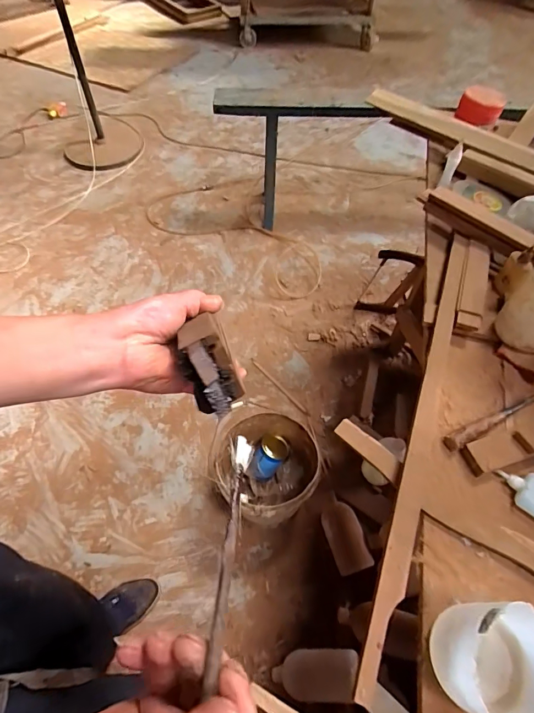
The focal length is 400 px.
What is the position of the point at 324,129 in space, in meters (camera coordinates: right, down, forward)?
(0.328, -1.294, 2.272)

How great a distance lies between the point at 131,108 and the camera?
234.0 centimetres

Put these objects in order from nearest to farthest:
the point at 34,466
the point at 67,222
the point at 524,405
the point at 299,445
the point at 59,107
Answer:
the point at 524,405 → the point at 299,445 → the point at 34,466 → the point at 67,222 → the point at 59,107

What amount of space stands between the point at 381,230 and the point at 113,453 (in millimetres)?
1531

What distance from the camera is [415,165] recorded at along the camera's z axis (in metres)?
2.17

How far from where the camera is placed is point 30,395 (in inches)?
11.43

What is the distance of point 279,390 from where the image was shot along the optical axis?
4.442 feet

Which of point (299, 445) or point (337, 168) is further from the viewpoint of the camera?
point (337, 168)

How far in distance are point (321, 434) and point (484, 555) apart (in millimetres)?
791

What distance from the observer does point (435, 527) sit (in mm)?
488

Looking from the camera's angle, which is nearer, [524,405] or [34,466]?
[524,405]

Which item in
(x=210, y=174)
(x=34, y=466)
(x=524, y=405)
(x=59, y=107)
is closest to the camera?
(x=524, y=405)

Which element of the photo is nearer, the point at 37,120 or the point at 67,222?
the point at 67,222

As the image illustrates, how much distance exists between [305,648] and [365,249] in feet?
4.78

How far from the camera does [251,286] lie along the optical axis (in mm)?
1662

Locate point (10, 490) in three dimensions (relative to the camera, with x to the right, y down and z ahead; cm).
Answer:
(-76.5, 39.8, 118.7)

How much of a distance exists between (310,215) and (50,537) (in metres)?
1.60

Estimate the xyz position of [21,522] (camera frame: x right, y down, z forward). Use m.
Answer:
(-0.694, 0.469, 1.127)

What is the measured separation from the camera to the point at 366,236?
1813 mm

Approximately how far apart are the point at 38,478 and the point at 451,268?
4.099 ft

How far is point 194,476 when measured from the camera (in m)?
1.22

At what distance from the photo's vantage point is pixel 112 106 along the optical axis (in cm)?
232.9

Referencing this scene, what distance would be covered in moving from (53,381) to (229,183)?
188.8 cm
